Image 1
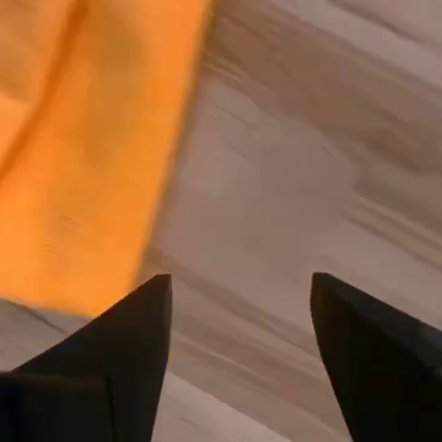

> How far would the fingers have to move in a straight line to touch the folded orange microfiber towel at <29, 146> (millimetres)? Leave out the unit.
122
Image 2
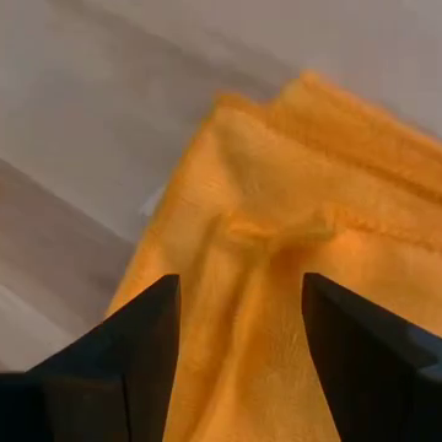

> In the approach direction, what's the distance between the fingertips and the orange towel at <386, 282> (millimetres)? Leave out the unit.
17
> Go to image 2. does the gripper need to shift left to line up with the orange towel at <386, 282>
Nope.
